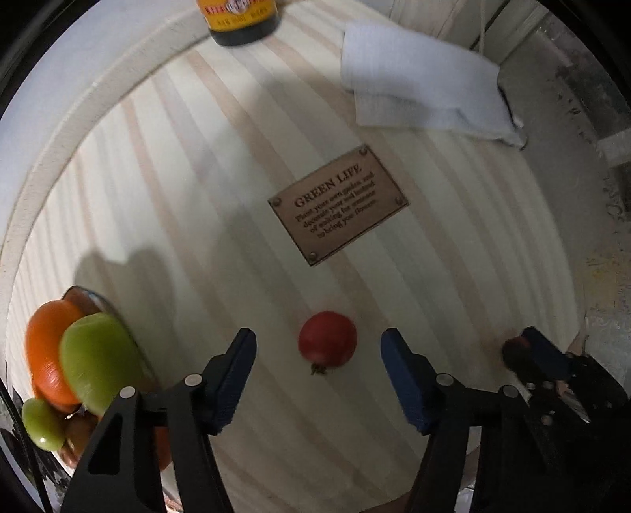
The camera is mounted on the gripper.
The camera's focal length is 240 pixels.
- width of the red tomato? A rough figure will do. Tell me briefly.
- 3 centimeters wide.
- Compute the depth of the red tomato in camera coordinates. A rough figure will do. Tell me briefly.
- Depth: 12 centimeters.
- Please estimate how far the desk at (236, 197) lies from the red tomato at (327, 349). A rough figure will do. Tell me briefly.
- They're about 10 centimeters apart.
